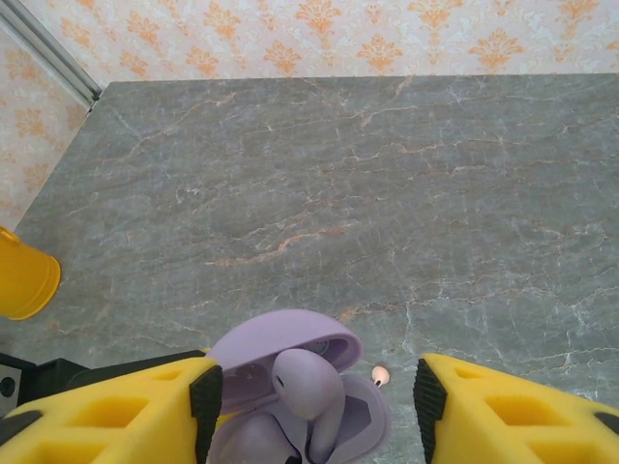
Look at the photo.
camera range gap the spot at pixel <289, 82> over the spot at pixel <517, 354>	24.6cm
camera-to-open lilac case at <280, 338> distance	9.5cm
lens-to-spot at pixel <174, 158> distance	56.4cm
sensor-to-spot at pixel <535, 294> distance	35.1cm
range offset the spot at pixel <19, 111> behind the spot at pixel <596, 361>	32.6cm
distance from camera to the spot at pixel <527, 121>	44.0cm
